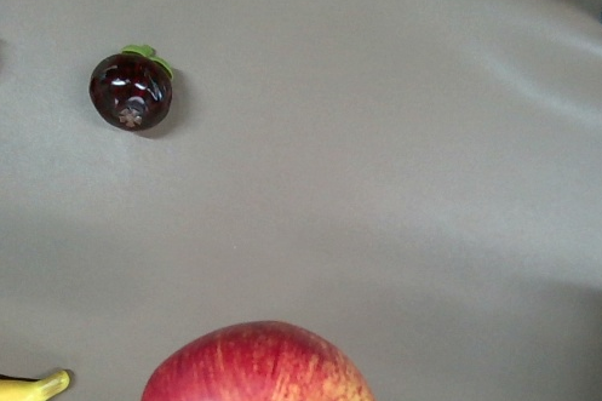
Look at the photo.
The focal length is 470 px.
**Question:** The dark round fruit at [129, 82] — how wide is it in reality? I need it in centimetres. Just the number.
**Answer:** 6.1

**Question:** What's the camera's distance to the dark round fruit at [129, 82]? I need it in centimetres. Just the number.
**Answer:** 35.1

